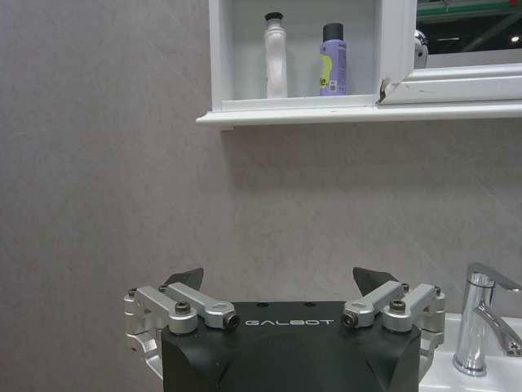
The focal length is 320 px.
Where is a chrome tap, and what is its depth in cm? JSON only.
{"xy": [479, 316], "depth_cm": 51.5}
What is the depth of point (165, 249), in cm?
70.4
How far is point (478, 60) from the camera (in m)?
0.500
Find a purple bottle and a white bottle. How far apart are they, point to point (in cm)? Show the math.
Purple bottle: pixel (332, 46), depth ≈ 51.3 cm
White bottle: pixel (274, 34), depth ≈ 53.4 cm
Difference across the image ≈ 9.8 cm
Depth difference = 53.4 − 51.3 = 2.1 cm
Straight-line distance = √(difference across the image² + depth difference²) = √(9.8² + 2.1²) = 10.0 cm
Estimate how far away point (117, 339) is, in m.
0.760
